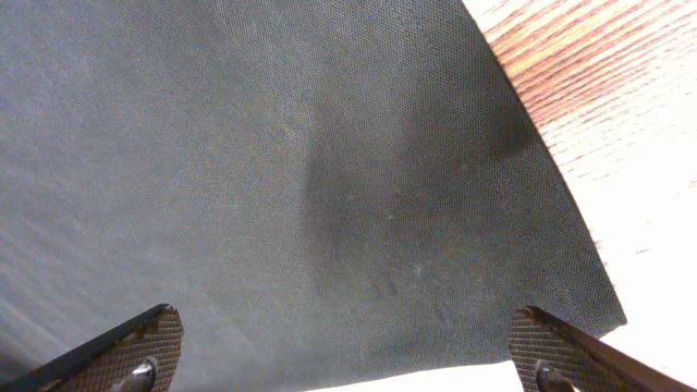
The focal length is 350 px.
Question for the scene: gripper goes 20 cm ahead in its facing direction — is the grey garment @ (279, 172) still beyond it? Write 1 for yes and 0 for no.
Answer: 0
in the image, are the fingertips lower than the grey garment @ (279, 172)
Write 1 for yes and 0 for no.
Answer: 1.
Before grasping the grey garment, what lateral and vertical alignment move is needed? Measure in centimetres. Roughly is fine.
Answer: Left: 3 cm, up: 1 cm.
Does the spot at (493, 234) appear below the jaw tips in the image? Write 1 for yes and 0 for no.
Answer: 0.
